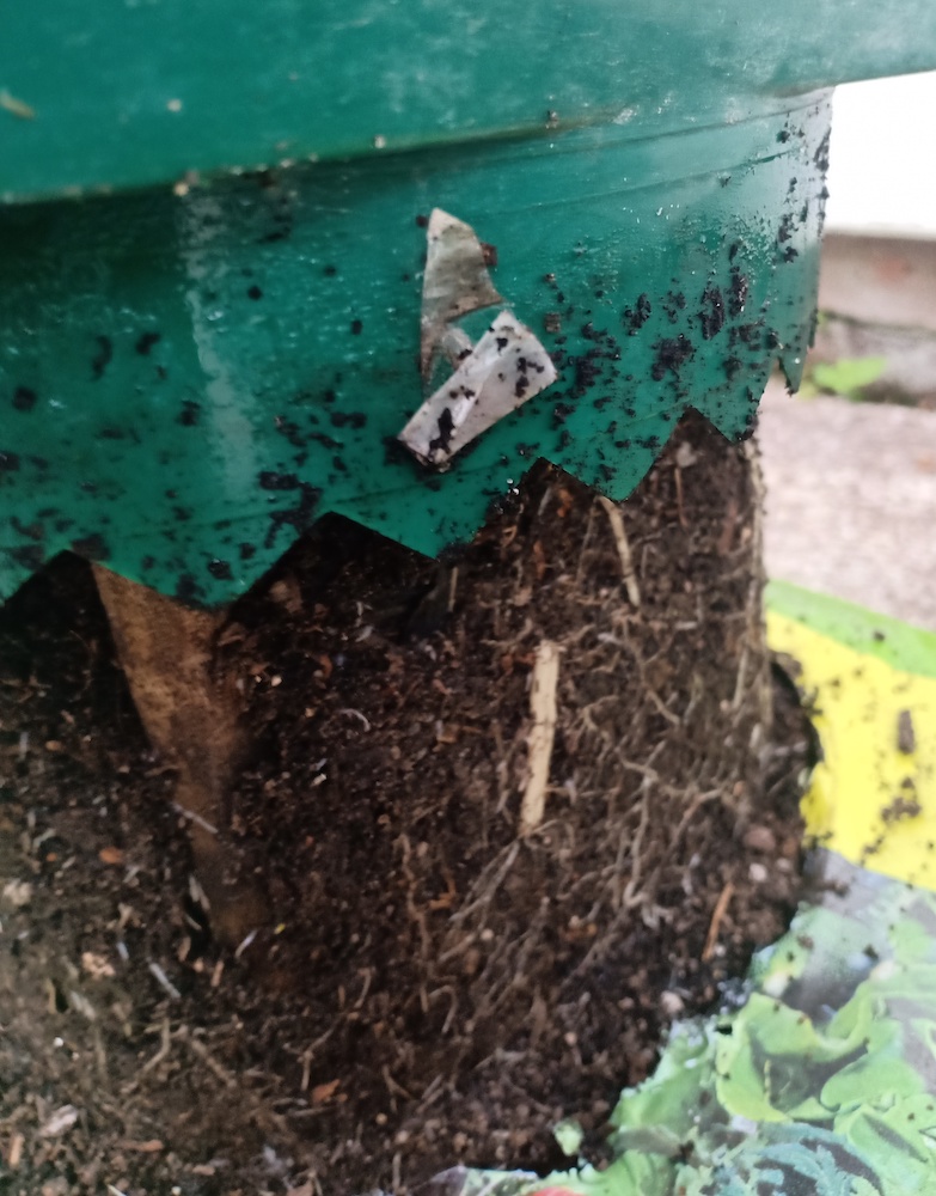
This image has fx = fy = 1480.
Is the white root at (x=540, y=733) more than 100 cm from where the picture was taken?
=> No.
From where the camera sits, does point (x=197, y=78) lie nearer than point (x=478, y=413)?
=> Yes.
Looking at this photo, what's the depth of point (x=751, y=813)? In cm, please. A rough figure will do.
=> 51 cm.
